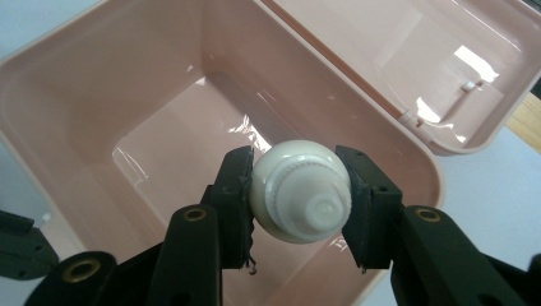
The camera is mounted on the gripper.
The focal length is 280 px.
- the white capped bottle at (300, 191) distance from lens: 0.08 metres
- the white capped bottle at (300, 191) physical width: 0.03 metres
